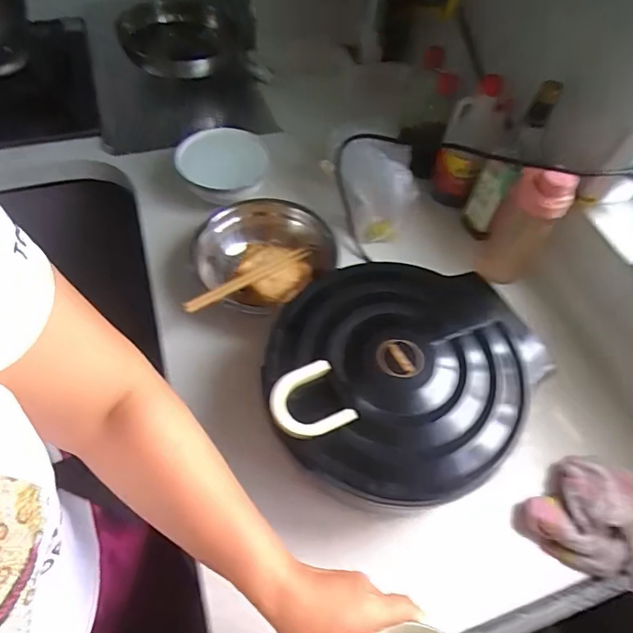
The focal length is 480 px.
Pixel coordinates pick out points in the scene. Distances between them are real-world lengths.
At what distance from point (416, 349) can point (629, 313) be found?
16.73 inches

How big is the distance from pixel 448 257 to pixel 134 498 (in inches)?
25.40

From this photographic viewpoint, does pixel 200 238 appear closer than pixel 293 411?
No

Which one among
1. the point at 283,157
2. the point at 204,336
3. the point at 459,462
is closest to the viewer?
the point at 459,462

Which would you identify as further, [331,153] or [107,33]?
[107,33]

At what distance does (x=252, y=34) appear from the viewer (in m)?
1.322

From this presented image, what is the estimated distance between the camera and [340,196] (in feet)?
2.936

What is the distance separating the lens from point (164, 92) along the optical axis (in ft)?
3.857

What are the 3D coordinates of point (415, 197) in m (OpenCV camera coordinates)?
(0.163, -0.197, 0.788)

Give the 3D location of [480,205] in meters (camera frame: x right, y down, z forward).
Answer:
(0.286, -0.193, 0.829)

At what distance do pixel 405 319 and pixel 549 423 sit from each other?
1.565 feet

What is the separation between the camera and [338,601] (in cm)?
36.3

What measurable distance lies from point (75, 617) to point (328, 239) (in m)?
0.564

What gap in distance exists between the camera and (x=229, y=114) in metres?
1.203

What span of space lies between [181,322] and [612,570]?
2.077 feet

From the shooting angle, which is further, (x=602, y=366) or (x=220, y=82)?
(x=220, y=82)

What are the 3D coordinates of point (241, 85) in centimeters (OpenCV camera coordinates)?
(-18.3, -56.3, 116.2)

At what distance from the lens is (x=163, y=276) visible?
2.563 ft

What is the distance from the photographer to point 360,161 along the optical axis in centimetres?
78.6

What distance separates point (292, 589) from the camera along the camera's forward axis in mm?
360

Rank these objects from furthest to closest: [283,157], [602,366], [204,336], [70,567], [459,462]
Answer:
[283,157], [602,366], [204,336], [459,462], [70,567]

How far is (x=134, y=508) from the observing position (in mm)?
392

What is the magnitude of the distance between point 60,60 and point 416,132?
32.77 inches
